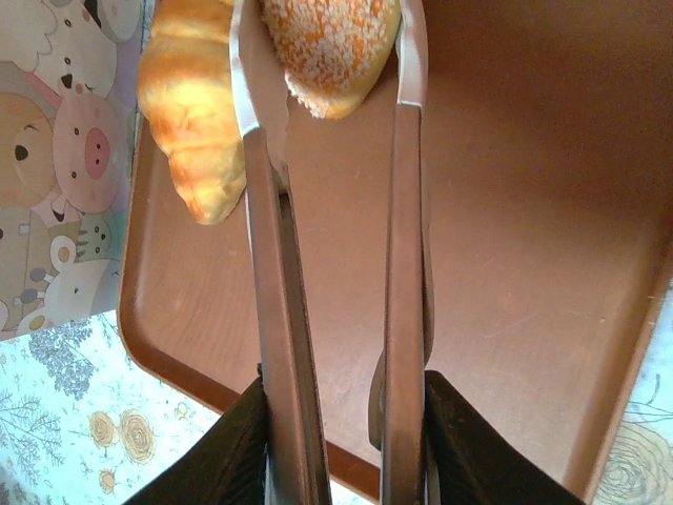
* **distance from camera to point (23, 309) (m):** 0.21
* **point (72, 240) ↔ point (69, 275) distance (m):** 0.02
* **point (51, 197) camera range (m):** 0.21
* **viewer distance to point (484, 68) (m):** 0.16
* **point (69, 275) depth from viewpoint (m):** 0.23
* **camera-to-point (72, 240) distance (m):** 0.22
